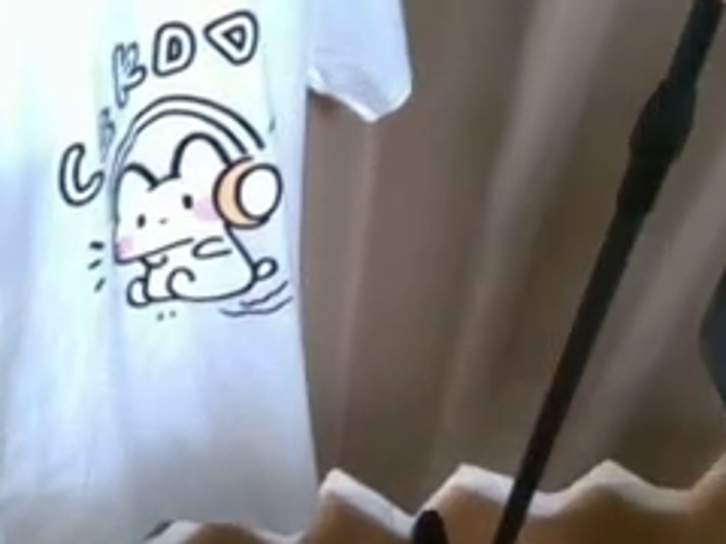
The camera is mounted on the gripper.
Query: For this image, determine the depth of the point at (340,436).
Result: About 53.2 inches
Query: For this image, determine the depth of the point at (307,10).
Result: About 27.4 inches
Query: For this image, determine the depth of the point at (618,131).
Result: About 40.5 inches
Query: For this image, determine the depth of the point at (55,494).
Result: About 28.1 inches
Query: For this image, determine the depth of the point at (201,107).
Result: About 25.7 inches
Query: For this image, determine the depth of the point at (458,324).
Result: About 44.1 inches
